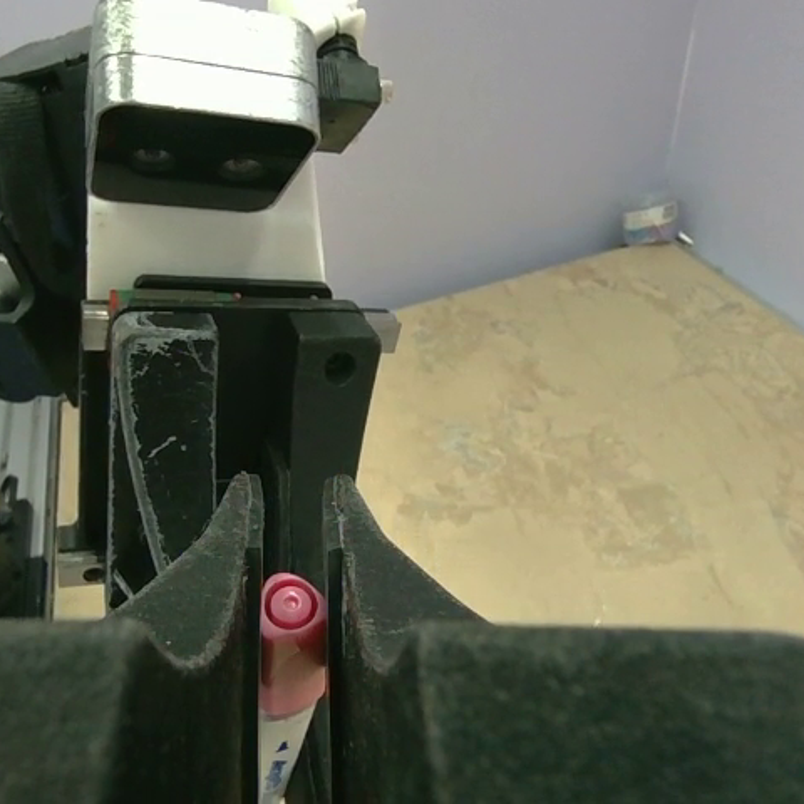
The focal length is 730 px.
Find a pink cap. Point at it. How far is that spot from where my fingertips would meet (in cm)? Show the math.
Where the fingertips would meet: pixel (295, 489), depth ≈ 15.0 cm
Pink cap: pixel (292, 602), depth ≈ 11.1 cm
Forward = object depth - fingertip depth = 11.1 - 15.0 = -3.9 cm
Right of the fingertips ≈ 0.0 cm
Down from the fingertips ≈ 1.3 cm
Total distance = √(forward² + right² + down²) = √((-3.9)² + 0.0² + 1.3²) = 4.1 cm
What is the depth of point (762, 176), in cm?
69.5
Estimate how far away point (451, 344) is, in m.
0.740
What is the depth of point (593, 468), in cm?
58.5
